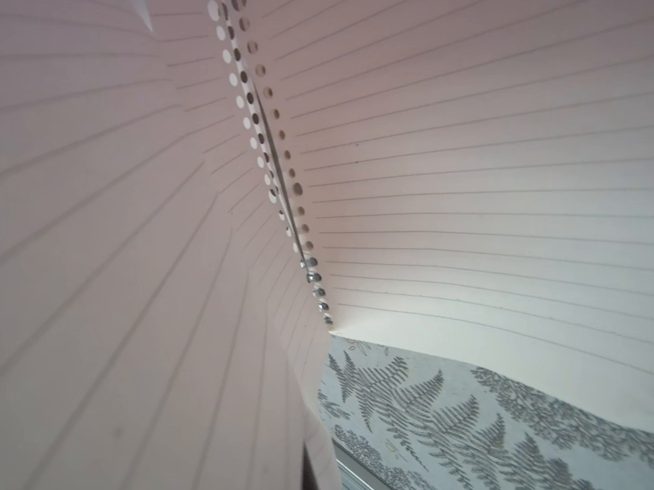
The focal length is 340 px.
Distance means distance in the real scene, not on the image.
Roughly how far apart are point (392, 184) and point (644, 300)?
8.8cm

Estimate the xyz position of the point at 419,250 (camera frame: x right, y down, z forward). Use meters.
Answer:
(0.039, 0.002, 0.157)

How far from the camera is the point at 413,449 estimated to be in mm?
268

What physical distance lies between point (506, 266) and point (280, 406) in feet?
0.341

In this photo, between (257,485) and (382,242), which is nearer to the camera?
(257,485)

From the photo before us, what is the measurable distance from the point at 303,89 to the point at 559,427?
0.197 m

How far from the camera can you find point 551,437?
19.5cm

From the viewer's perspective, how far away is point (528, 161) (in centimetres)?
12.6

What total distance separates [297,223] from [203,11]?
100 mm

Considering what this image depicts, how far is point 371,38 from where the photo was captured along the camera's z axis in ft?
0.433

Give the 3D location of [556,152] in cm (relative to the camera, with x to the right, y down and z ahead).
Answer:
(7.3, -2.8, 12.3)

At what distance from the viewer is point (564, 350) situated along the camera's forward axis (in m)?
0.153

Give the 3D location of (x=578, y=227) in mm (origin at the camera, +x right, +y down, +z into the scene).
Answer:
(82, -5, 128)

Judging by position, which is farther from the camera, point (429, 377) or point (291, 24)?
point (429, 377)

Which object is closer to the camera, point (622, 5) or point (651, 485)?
point (622, 5)

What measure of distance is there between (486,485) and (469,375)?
91 mm

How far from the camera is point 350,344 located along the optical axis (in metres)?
0.253

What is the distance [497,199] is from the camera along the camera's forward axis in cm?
13.4

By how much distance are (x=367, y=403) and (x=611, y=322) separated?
179 mm

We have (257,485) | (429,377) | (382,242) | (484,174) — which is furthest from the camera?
(429,377)

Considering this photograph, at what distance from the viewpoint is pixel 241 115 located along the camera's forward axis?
0.502 feet

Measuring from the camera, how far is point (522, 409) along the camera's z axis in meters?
0.195

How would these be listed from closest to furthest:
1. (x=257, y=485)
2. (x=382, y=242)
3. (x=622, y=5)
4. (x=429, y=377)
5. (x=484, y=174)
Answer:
(x=257, y=485)
(x=622, y=5)
(x=484, y=174)
(x=382, y=242)
(x=429, y=377)
